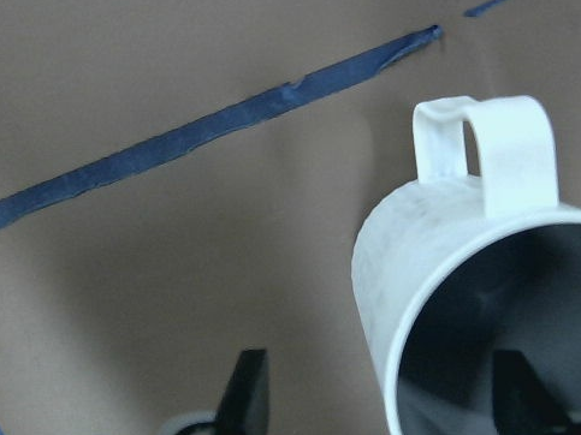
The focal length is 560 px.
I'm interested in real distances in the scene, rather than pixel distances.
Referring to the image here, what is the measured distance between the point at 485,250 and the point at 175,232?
0.119m

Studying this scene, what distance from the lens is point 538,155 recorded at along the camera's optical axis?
12.5 cm

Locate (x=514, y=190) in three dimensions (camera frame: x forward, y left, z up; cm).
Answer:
(12.6, -5.2, 0.6)

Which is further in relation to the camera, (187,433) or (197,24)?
(197,24)

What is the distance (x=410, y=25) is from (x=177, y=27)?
83mm

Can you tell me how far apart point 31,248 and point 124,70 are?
0.247 feet

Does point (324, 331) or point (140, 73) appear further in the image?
point (324, 331)

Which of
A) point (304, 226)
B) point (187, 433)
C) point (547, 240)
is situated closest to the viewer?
point (187, 433)

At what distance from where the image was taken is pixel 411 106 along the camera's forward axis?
205mm

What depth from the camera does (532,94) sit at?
0.204 metres

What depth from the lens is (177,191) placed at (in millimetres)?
210

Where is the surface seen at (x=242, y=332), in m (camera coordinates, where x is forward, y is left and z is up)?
(0.225, 0.019, -0.046)

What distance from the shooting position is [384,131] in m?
0.207

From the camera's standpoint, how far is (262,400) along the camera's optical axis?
140 millimetres

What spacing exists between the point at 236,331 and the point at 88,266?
0.061m

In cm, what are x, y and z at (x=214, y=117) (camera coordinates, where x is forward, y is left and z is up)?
(20.3, 2.7, 3.6)

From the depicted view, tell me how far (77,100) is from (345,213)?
0.106 metres

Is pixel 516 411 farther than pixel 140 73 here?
No

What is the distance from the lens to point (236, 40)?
7.81 inches

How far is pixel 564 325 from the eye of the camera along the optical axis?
7.28 inches

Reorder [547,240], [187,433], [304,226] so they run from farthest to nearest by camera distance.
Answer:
[304,226], [547,240], [187,433]

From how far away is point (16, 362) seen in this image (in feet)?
0.741

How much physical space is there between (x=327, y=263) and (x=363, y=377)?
0.052 metres
